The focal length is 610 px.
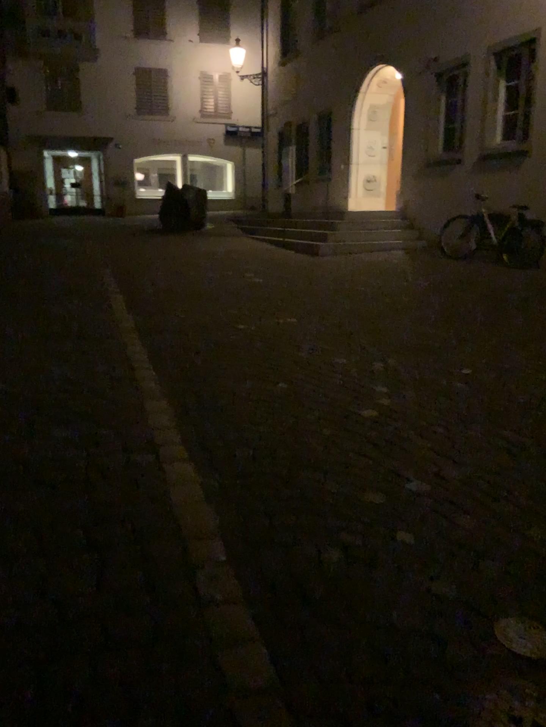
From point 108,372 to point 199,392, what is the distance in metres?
0.72

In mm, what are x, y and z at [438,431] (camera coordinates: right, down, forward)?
(901, 414, 3289)

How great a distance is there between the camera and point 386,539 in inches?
91.3

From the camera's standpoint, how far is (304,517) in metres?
2.46

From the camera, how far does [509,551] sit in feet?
7.36

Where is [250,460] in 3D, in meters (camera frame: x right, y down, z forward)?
(-0.11, 0.51, 2.95)

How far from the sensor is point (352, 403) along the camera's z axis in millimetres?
3660

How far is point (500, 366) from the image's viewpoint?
14.4 ft

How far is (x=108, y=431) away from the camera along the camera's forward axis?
125 inches

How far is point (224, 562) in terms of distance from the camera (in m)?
2.17

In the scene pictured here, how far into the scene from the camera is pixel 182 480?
2707 millimetres

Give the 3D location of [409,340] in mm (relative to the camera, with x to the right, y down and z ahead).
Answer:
(1131, -121, 4980)

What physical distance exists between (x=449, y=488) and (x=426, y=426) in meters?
0.71

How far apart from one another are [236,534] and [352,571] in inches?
19.1

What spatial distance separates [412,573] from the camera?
2.12 meters
